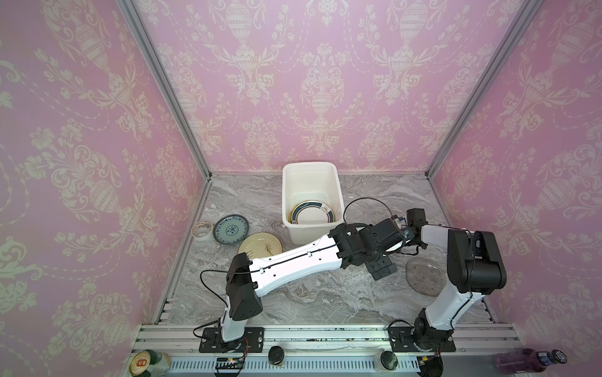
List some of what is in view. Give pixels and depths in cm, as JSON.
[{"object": "cream plate bamboo pattern", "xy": [260, 245], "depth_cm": 96.2}, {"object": "teal patterned small plate", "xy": [231, 229], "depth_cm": 101.8}, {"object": "aluminium base rail", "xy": [293, 349], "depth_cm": 73.9}, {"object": "green can bottle", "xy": [148, 362], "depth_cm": 62.5}, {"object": "clear glass plate", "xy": [426, 276], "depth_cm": 89.0}, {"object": "purple water bottle", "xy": [507, 362], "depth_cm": 67.9}]
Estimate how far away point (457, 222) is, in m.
1.069
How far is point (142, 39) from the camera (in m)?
0.764
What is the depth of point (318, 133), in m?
1.082
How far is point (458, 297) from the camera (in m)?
0.537
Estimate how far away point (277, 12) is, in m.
0.739
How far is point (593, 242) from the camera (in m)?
0.565
